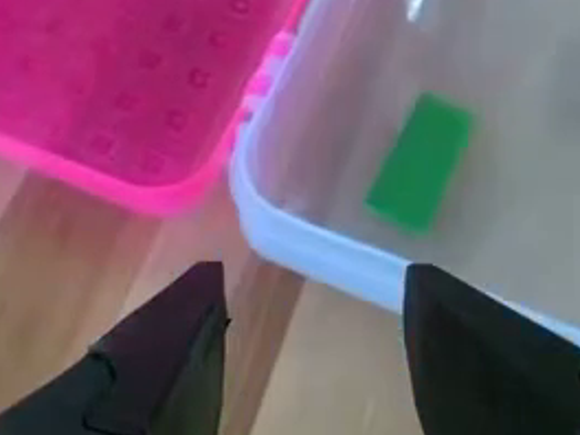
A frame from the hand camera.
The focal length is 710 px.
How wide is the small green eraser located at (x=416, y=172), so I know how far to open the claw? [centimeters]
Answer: 1.8
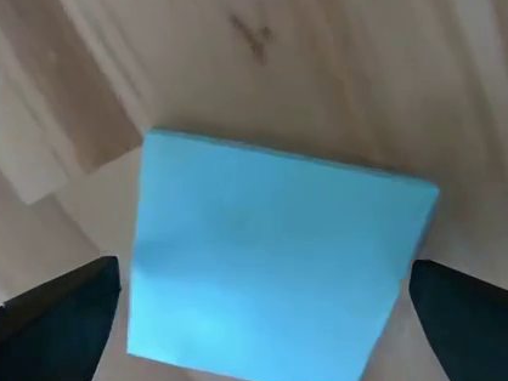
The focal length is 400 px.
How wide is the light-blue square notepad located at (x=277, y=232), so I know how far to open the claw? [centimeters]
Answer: 7.7
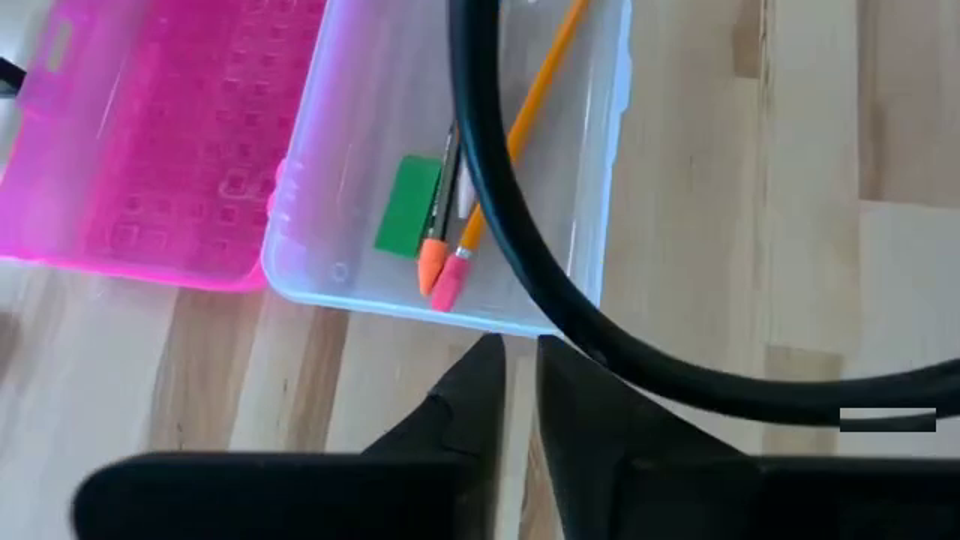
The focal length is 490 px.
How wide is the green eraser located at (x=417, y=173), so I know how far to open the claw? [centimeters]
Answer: 1.9
